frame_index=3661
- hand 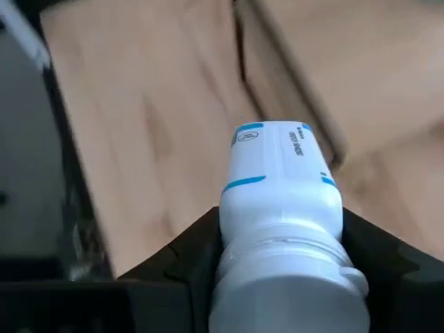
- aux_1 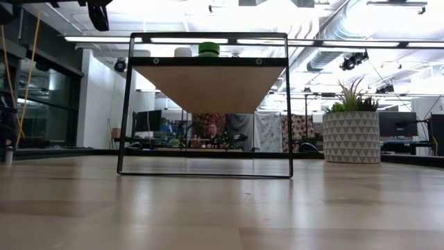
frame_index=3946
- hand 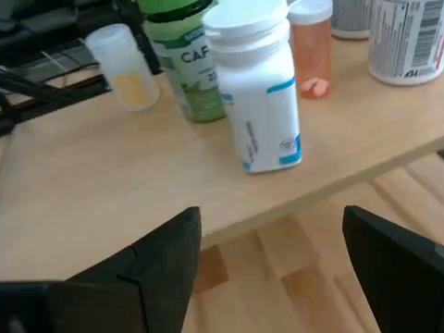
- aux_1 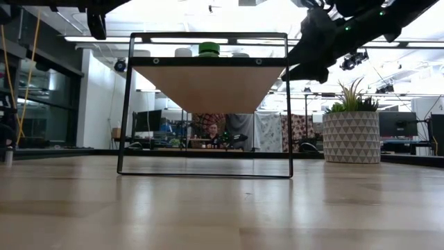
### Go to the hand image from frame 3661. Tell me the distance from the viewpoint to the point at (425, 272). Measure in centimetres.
Looks like 5.7 centimetres.

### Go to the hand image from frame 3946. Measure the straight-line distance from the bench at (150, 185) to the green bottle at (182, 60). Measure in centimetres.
I'd say 8.0 centimetres.

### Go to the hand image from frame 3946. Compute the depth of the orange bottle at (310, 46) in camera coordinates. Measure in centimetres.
The orange bottle at (310, 46) sits about 18.3 centimetres away.

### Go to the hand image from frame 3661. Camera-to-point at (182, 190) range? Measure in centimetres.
Roughly 40.4 centimetres from the viewpoint.

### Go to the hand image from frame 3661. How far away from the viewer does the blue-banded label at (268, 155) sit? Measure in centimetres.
Maybe 10.4 centimetres.

